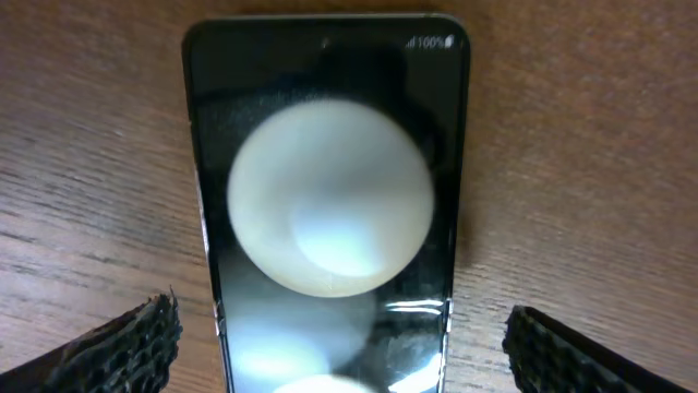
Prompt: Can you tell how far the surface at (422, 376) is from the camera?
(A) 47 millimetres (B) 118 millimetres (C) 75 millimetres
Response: B

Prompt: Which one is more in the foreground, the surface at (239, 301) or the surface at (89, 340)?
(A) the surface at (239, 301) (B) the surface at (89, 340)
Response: B

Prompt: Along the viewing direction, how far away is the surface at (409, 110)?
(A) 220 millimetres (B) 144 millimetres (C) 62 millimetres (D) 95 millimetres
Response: D

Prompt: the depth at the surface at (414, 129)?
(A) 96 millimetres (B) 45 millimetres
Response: A

